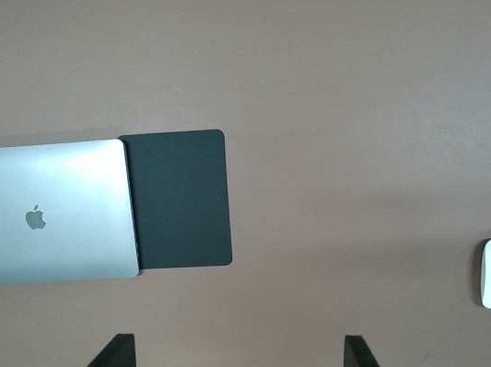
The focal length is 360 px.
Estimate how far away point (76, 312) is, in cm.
57.2
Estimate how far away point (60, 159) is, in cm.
52.3
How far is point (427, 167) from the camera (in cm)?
53.1
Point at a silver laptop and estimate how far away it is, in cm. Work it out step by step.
Location: (50, 215)
Endpoints: (45, 145), (52, 281)
Size in pixels = √((52 − 45)² + (281 − 145)²) = 136 px
Real size ≈ 21.0 cm
Depth = focal length × real size / size in pixels = 360 × 21.0 / 136 = 55.6 cm
